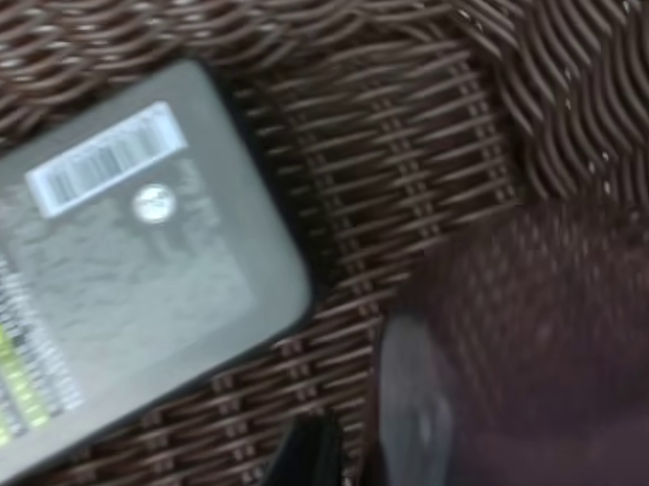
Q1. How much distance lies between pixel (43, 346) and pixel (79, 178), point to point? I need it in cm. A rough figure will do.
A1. The segment joining pixel (43, 346) and pixel (79, 178) has a length of 4 centimeters.

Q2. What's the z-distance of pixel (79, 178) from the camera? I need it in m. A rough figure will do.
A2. Measured from the camera, pixel (79, 178) is 0.18 meters away.

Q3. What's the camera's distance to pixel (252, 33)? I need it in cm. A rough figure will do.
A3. In camera coordinates, pixel (252, 33) has a depth of 21 centimeters.

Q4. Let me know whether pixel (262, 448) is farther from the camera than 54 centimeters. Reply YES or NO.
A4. NO

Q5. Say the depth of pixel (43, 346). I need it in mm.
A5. The z-distance from the camera to pixel (43, 346) is 183 millimeters.

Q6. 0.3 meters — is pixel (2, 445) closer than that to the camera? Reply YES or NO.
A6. YES

